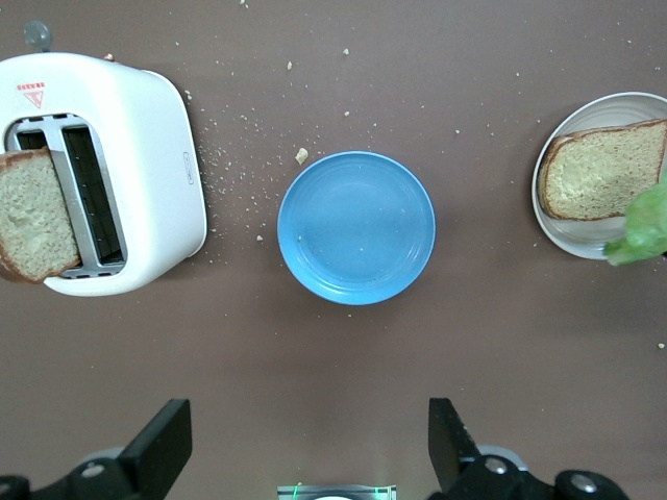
Query: Distance-wise, which is closer to the fingertips: the blue plate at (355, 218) or the toaster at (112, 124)?
Result: the toaster
